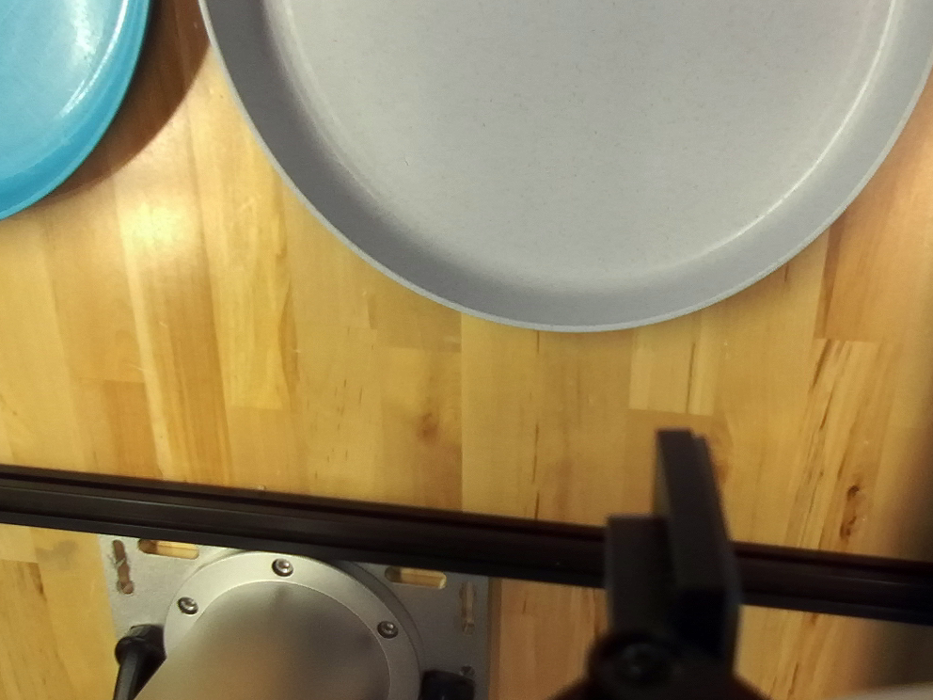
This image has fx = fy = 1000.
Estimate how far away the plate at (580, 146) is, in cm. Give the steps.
True span ≈ 21.5 cm
Edges: (273, 156), (883, 156)
Apparent span = 883 - 273 = 610 px
Distance = focal length * true span / apparent span = 1000 * 21.5 / 610 = 35.2 cm
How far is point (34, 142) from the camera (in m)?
0.385
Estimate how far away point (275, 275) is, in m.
0.407
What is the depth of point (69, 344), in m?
0.432
